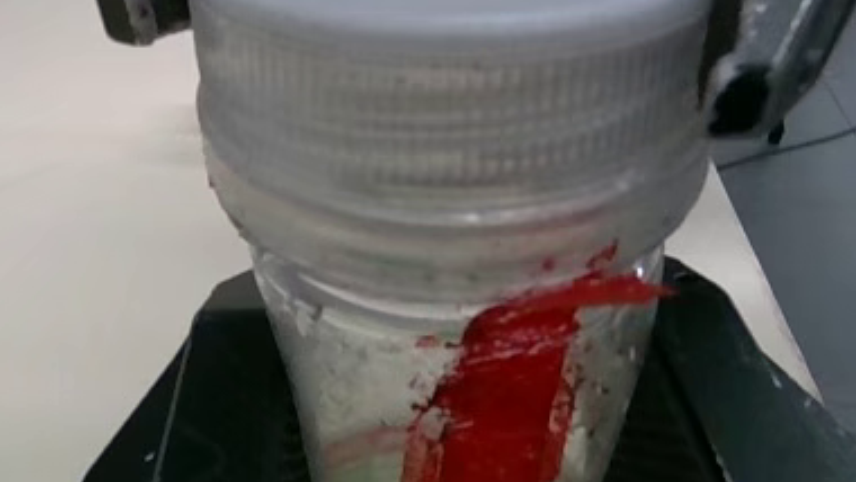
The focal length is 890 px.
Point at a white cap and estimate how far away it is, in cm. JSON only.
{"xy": [404, 84], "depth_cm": 5.1}
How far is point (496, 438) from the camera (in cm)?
6.3
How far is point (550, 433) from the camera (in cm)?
6.4
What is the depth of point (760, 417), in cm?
6.0
